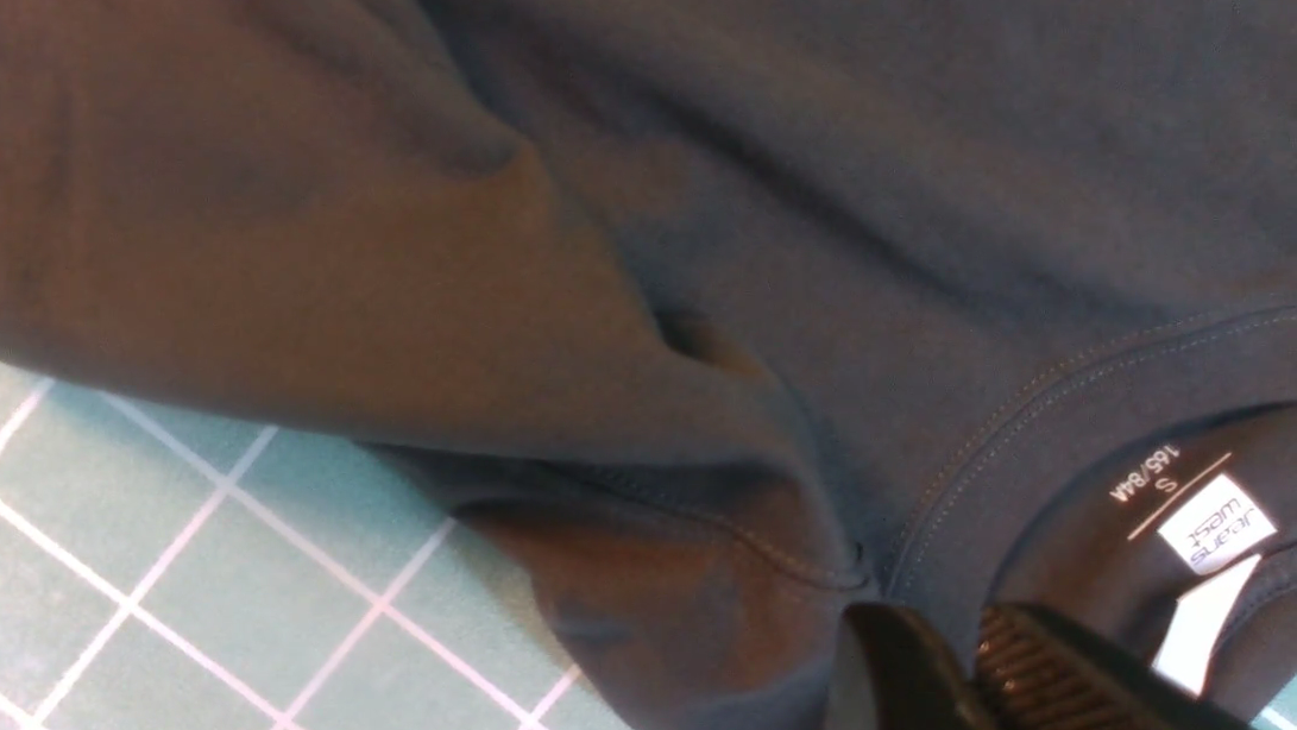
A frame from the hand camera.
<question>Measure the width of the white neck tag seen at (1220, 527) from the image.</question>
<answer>0.8 inches</answer>
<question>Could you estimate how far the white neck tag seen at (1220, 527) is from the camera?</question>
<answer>10.1 inches</answer>
